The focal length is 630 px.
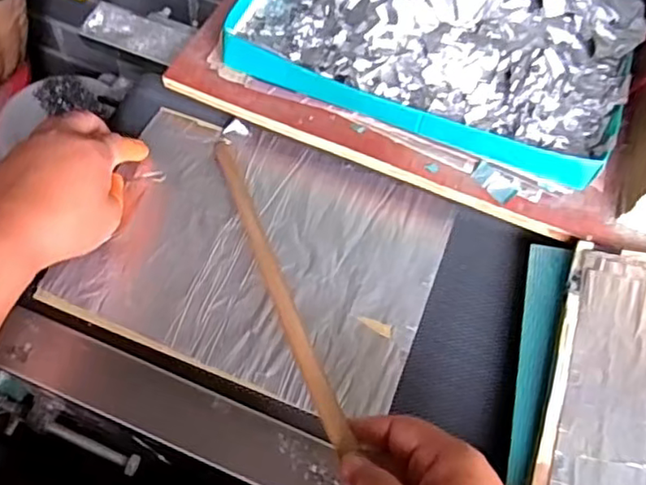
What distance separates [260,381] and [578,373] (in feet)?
0.64

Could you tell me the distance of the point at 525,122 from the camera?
0.47m

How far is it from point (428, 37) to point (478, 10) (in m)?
0.04

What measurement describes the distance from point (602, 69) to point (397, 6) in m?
0.16

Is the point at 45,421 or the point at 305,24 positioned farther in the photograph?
the point at 305,24

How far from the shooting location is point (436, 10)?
477 mm

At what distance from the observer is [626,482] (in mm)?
350

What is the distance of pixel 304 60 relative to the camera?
0.48 m

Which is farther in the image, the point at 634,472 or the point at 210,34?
the point at 210,34

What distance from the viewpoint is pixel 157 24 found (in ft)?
1.77

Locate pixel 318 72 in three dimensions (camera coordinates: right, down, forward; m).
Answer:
(-0.004, -0.125, 0.474)

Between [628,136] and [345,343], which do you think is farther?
[628,136]

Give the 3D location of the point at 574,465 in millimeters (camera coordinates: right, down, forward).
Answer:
(137, 123, 356)

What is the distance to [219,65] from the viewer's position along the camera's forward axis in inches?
19.84

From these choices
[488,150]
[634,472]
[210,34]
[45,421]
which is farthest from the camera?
[210,34]

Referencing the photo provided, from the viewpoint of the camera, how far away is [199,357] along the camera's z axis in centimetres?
41.2

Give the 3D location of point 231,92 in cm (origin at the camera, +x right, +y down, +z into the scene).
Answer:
(-7.2, -11.6, 49.1)

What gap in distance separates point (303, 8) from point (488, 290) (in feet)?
0.85

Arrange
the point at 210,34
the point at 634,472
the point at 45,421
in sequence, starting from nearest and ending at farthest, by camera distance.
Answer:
the point at 634,472 → the point at 45,421 → the point at 210,34

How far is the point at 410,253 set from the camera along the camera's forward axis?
18.36 inches

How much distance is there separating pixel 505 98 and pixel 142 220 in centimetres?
28.0

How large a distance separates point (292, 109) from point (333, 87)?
3.7cm

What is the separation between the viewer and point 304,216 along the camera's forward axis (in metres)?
0.47
